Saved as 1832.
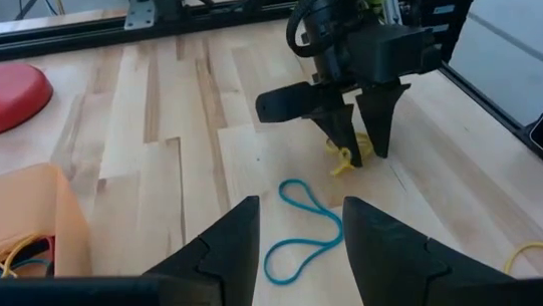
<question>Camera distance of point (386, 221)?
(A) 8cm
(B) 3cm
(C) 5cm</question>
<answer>A</answer>
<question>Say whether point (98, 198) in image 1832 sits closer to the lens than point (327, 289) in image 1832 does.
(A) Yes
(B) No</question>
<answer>B</answer>
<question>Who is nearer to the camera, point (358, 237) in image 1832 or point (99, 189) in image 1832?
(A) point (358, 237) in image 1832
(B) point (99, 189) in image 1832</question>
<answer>A</answer>
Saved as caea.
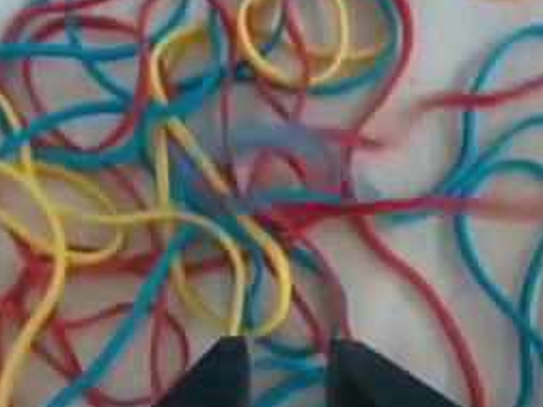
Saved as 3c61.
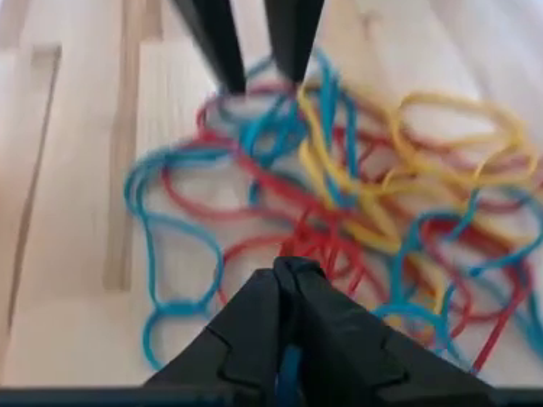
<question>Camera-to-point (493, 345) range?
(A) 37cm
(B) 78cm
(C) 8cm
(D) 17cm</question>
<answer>D</answer>
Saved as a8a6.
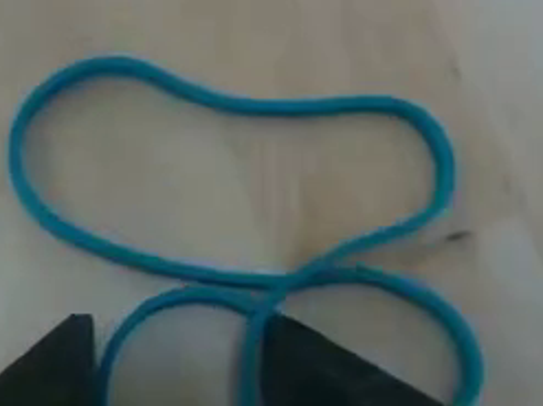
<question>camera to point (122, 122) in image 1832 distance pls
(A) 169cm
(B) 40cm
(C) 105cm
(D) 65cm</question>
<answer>B</answer>
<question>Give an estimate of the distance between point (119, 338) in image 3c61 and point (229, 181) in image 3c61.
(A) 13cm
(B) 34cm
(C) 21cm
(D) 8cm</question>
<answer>D</answer>
